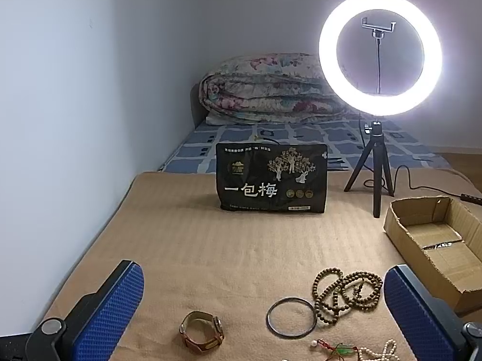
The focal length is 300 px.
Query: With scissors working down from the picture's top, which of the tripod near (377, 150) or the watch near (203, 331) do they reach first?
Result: the tripod
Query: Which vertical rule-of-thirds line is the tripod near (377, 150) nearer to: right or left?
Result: right
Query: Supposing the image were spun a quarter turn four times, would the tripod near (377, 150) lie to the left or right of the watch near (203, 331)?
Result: right
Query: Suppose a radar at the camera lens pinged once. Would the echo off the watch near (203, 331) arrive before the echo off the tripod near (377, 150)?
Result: yes
